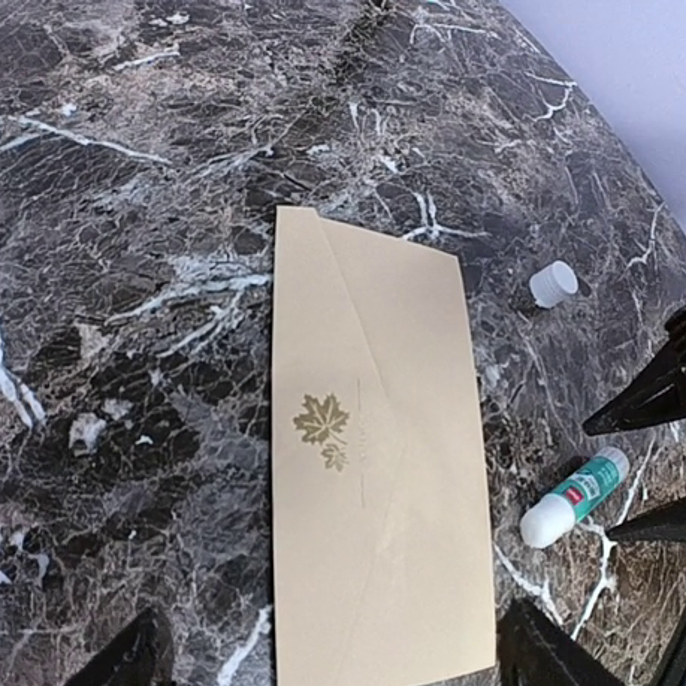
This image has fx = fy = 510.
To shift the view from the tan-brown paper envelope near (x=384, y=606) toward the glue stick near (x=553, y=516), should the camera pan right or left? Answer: right
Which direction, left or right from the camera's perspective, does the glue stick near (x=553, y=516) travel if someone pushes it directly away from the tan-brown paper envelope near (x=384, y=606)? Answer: right
